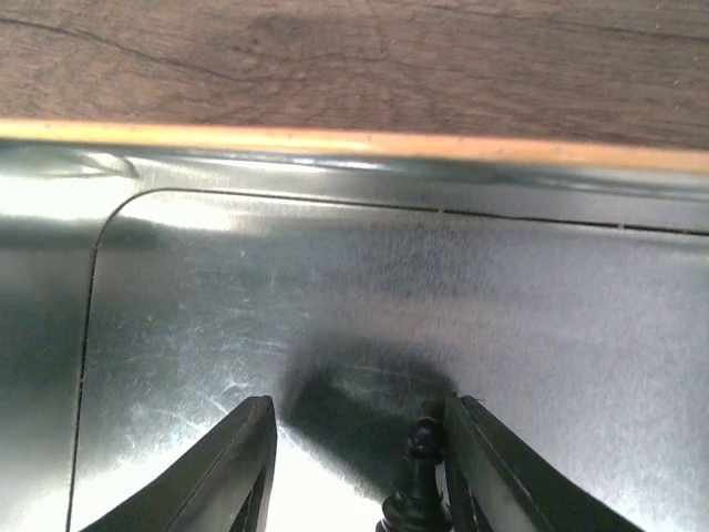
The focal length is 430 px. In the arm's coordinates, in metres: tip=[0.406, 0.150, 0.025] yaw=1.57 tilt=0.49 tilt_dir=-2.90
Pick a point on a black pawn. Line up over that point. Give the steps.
Black pawn: at (414, 509)
Where the gripper would land: (364, 410)
Gap right in the image: about 0.013 m
Gap up in the image: about -0.020 m
Image right, in the arm's axes = (cos(yaw), sin(yaw)) = (cos(1.57), sin(1.57)) = (0.001, 1.000)
Image up, in the arm's axes = (-sin(yaw), cos(yaw)) = (-1.000, 0.001)
Move = gap right * image right + gap up * image up = 0.013 * (0.001, 1.000) + (-0.020) * (-1.000, 0.001) = (0.020, 0.013) m
Target = tip + move = (0.406, 0.150) + (0.020, 0.013) = (0.426, 0.163) m
Distance to move = sqrt(0.020^2 + 0.013^2) = 0.024 m
Lined up already (within 0.02 m)? 0.024 >= 0.02, so no
